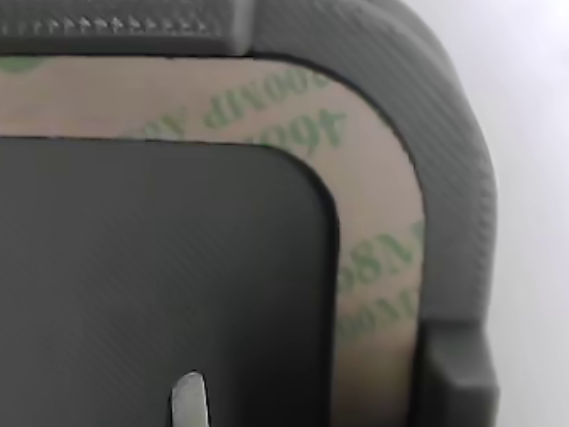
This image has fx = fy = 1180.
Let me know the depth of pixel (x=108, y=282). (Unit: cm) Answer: Depth: 15.5 cm.
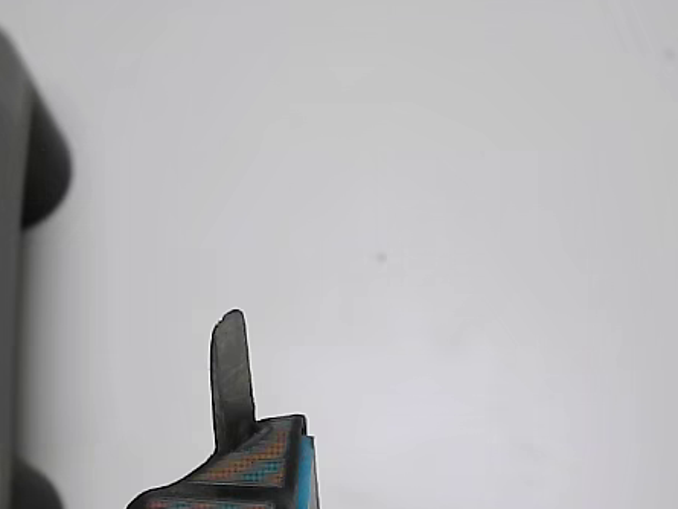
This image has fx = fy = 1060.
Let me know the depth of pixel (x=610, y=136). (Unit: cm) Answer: Depth: 32.3 cm.
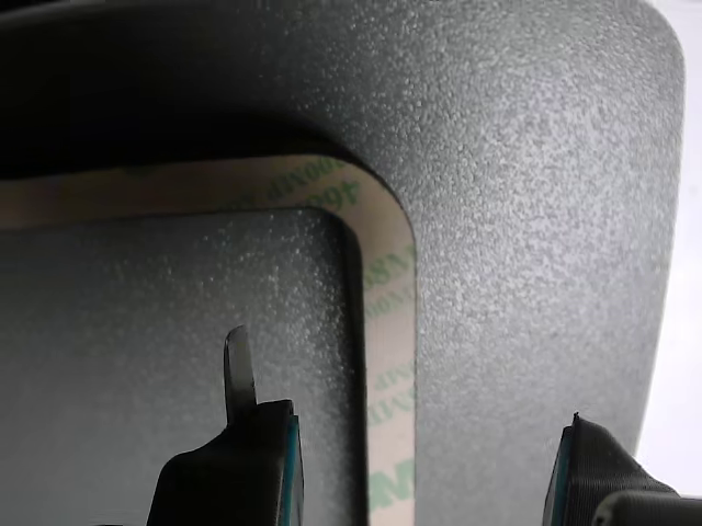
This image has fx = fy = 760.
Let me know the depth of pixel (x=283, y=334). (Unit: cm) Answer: Depth: 18.1 cm.
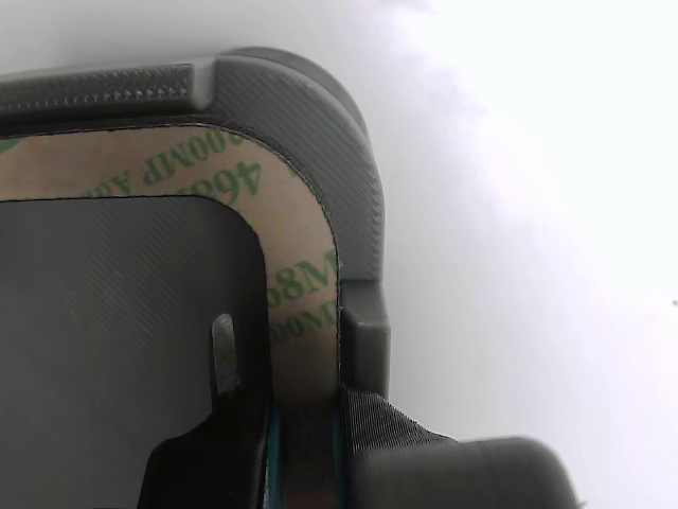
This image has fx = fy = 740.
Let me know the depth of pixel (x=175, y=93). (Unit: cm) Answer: Depth: 11.0 cm.
